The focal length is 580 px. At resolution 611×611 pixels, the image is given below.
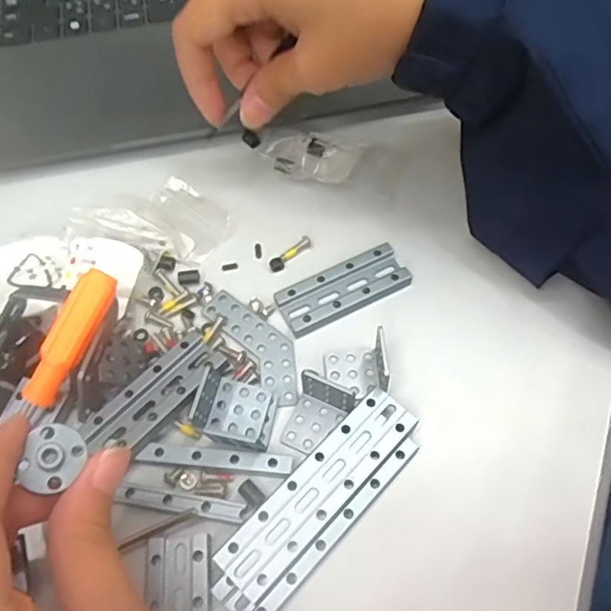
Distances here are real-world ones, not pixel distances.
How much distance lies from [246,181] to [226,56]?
0.213 feet

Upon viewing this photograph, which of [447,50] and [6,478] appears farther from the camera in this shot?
[447,50]

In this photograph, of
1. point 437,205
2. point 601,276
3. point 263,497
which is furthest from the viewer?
point 437,205

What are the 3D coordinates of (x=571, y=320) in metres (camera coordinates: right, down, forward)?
(0.126, 0.007, 0.275)

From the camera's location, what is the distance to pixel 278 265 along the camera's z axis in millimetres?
291

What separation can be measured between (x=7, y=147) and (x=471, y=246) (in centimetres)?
26.0

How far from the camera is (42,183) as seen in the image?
32.1 centimetres

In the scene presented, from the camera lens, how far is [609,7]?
0.697ft

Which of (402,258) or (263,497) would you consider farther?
(402,258)

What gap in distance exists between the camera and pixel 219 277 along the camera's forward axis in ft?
0.961

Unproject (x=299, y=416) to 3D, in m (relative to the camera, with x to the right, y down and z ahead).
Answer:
(-0.003, 0.049, 0.256)

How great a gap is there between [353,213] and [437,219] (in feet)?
0.141

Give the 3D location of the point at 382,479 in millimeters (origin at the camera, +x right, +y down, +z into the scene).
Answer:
(31, 70, 235)

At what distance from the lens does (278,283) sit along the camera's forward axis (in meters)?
0.292

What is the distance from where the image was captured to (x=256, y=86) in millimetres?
272

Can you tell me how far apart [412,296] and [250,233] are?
0.294 ft

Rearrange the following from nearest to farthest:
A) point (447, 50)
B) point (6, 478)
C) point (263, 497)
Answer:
point (6, 478), point (447, 50), point (263, 497)

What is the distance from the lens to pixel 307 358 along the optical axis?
0.885 ft

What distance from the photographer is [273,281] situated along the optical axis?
29.1cm

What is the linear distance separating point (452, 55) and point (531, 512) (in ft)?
0.599

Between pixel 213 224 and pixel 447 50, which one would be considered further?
pixel 213 224

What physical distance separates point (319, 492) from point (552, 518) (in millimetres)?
95

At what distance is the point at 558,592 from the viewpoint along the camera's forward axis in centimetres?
22.1
